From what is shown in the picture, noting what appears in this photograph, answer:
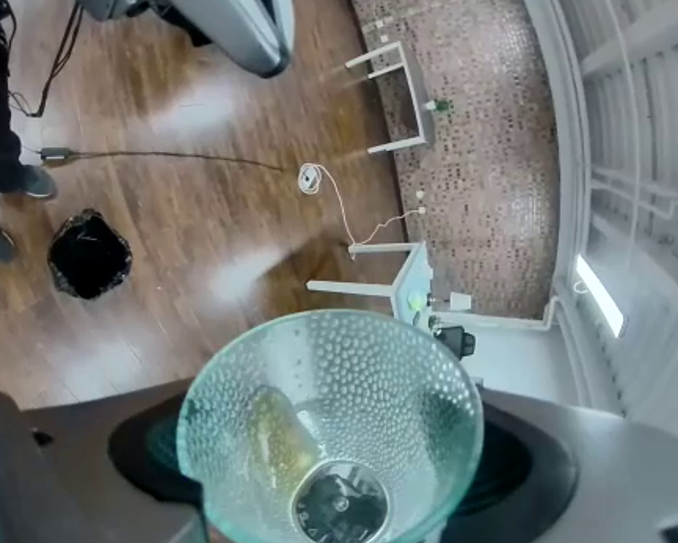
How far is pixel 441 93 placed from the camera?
259.2 cm

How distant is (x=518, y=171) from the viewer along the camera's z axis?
2575 millimetres

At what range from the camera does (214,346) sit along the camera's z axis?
121.3cm

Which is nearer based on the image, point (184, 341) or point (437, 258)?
point (184, 341)

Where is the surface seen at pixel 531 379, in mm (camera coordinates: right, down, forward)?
(2413, 1366, 2396)

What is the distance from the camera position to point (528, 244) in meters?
2.900

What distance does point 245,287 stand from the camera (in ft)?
4.622

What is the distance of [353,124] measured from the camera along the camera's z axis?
2470 millimetres

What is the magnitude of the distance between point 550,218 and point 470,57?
239.8 centimetres

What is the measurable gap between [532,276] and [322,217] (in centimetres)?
329.8

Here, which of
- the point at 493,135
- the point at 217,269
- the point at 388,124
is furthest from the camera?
the point at 388,124

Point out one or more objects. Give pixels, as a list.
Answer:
- black bin (87,255)
- clear dimpled glass cup (330,402)

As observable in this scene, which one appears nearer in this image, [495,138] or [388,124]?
[495,138]

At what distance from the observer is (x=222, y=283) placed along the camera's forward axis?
4.174 ft

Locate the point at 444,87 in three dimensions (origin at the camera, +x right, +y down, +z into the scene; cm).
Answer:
(144.0, -245.0, 253.1)

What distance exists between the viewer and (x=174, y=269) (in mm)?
1050

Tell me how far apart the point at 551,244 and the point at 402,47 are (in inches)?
126.69

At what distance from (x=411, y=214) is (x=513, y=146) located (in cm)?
174.6
